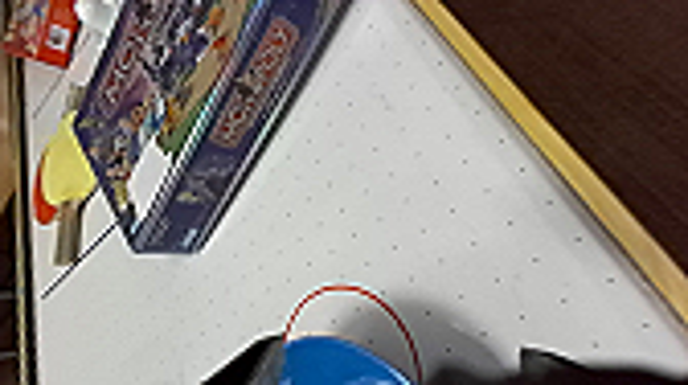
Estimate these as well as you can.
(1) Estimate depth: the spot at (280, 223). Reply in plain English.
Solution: Roughly 0.335 m.
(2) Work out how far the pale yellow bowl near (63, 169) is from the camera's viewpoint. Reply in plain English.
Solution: Its depth is about 0.607 m.
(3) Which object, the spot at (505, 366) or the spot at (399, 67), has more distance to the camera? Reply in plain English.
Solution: the spot at (399, 67)
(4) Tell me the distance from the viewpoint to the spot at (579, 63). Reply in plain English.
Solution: It's 0.891 m away.
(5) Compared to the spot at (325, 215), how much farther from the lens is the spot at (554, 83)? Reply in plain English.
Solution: It's 0.605 m farther away.
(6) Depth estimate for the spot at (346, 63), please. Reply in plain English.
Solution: 0.326 m, roughly.
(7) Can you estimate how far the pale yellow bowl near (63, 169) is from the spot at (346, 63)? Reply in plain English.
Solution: That's roughly 0.547 m.
